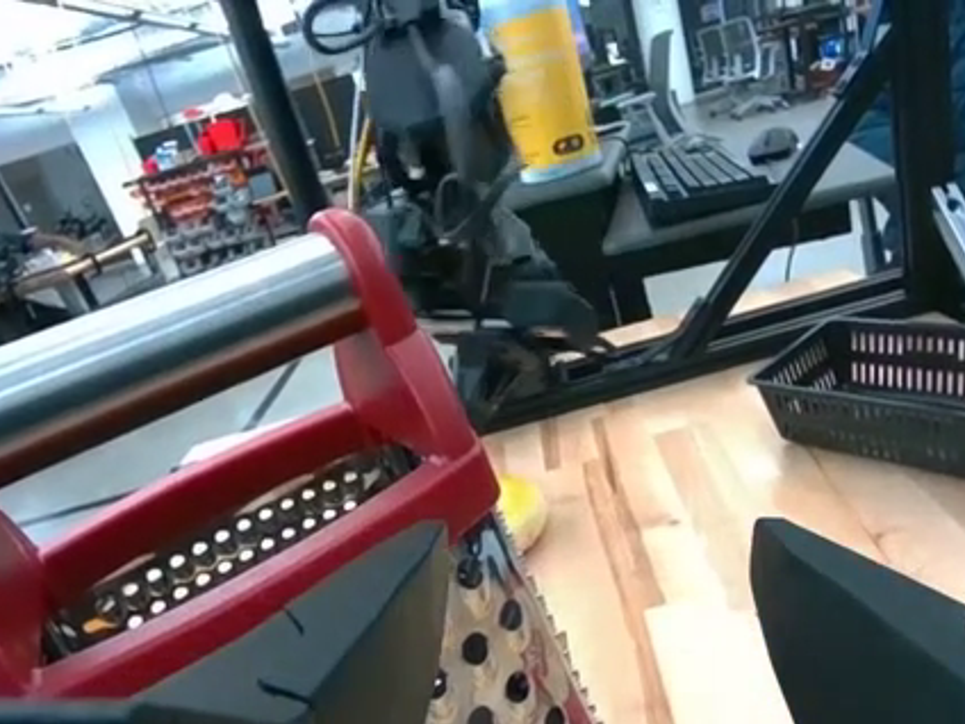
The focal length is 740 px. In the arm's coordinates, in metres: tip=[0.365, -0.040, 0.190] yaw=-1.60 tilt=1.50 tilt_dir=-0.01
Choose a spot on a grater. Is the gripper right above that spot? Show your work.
Grater: pixel (192, 524)
Spot straight below the gripper: below the image
Gap right in the image ≈ -0.115 m
Gap up in the image ≈ 0.081 m
Image right, in the arm's axes = (cos(yaw), sin(yaw)) = (cos(-1.60), sin(-1.60)) = (-0.029, -1.000)
Image up, in the arm's axes = (-sin(yaw), cos(yaw)) = (1.000, -0.029)
Move = gap right × image right + gap up × image up = -0.115 × (-0.029, -1.000) + 0.081 × (1.000, -0.029) = (0.084, 0.113) m
Goal = tip + move = (0.365, -0.040) + (0.084, 0.113) = (0.449, 0.073) m
Distance to move = √(0.084² + 0.113²) = 0.141 m
Lined up (within 0.02 m)? 0.141 ≥ 0.02, so no
